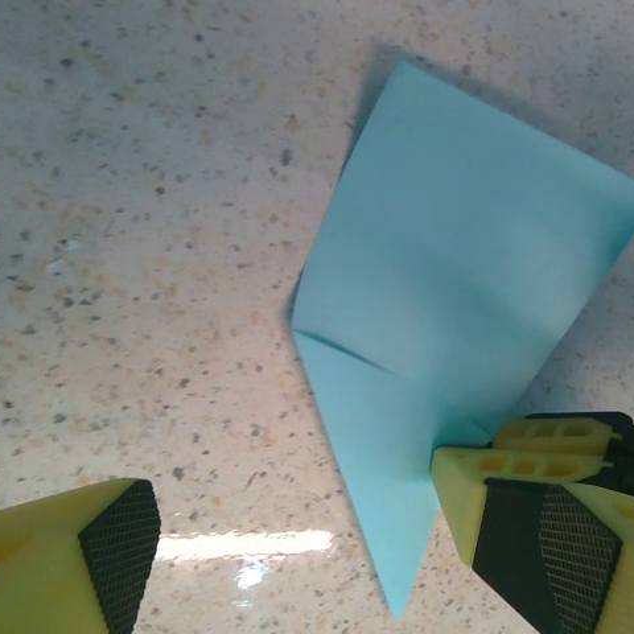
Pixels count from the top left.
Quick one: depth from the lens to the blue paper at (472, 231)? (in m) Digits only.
0.200

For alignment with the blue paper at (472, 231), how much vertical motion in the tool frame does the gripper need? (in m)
up 0.011

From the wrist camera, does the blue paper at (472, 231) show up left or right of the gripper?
right

